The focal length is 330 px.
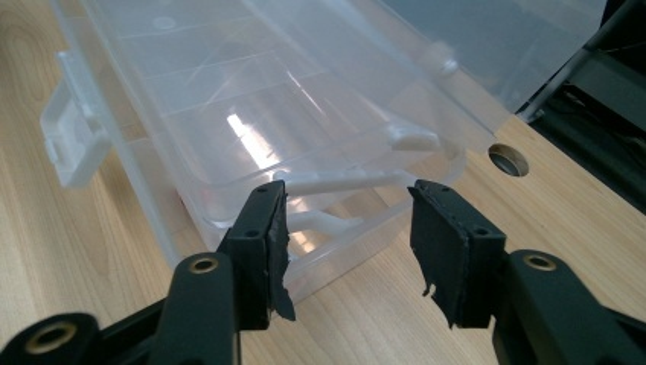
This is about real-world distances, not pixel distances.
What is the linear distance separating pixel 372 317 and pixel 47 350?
8.52 inches

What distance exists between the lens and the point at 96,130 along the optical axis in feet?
0.594

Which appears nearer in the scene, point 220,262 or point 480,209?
point 220,262

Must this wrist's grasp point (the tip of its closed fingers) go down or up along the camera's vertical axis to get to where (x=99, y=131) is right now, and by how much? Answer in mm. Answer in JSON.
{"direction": "up", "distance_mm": 35}

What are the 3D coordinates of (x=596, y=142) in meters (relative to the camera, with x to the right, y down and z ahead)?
(1.316, -0.194, 1.576)

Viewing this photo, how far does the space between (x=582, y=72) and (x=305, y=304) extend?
161.8 centimetres

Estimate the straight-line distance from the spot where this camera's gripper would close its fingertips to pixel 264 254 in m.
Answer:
0.045

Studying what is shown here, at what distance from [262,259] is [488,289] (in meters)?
0.051

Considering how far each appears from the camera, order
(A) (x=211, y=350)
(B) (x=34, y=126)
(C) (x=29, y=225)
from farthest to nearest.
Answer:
(B) (x=34, y=126), (C) (x=29, y=225), (A) (x=211, y=350)

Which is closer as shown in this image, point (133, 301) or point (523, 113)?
point (133, 301)

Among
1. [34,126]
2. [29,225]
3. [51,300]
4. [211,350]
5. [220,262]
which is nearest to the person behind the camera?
[211,350]

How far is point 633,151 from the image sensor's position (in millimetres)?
1582

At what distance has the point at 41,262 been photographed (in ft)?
0.713

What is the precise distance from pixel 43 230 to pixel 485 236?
280 mm

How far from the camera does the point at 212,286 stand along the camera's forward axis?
0.209 feet

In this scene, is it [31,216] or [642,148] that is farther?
[642,148]

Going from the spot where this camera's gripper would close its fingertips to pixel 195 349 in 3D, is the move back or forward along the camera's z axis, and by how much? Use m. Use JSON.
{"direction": "back", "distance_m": 0.062}

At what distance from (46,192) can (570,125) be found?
6.572ft

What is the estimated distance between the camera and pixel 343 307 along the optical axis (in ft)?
0.784

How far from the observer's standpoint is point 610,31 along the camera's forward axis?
1.214m

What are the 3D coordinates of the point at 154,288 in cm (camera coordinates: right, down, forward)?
(-11.3, 7.2, 22.3)

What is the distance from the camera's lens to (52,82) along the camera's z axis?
0.310m

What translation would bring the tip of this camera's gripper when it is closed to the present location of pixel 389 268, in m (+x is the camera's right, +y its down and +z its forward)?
(0.045, 0.062, 0.152)

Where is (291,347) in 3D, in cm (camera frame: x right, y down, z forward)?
(-2.0, 10.9, 21.7)

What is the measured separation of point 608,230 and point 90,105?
462 mm

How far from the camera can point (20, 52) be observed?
1.067 feet

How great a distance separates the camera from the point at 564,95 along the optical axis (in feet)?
5.761
